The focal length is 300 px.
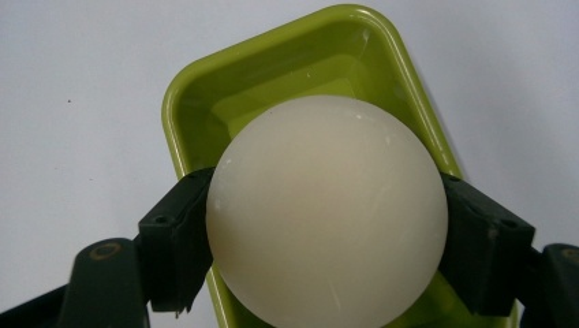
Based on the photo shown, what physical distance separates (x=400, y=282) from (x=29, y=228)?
183mm

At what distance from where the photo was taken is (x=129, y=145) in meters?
0.152

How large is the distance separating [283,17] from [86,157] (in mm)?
125

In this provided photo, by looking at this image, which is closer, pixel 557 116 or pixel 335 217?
pixel 335 217

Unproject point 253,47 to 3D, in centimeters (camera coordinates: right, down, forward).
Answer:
(-1.3, -4.2, 10.8)

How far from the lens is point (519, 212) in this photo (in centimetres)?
12.1

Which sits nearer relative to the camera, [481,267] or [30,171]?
[481,267]

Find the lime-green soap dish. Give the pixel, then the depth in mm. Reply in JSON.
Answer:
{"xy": [273, 82], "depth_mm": 127}

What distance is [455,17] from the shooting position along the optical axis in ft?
0.443

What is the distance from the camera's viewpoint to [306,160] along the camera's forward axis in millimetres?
73

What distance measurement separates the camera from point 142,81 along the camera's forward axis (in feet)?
0.511

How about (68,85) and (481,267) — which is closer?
(481,267)

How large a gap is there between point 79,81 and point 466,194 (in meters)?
0.190

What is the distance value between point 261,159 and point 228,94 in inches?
2.33

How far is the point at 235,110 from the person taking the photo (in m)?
0.132

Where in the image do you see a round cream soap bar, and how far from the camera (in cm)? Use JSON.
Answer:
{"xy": [328, 211], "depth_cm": 7.2}

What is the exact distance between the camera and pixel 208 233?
0.264ft

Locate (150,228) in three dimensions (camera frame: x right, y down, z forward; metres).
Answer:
(-0.030, 0.014, 0.064)

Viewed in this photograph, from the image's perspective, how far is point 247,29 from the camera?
0.150 meters
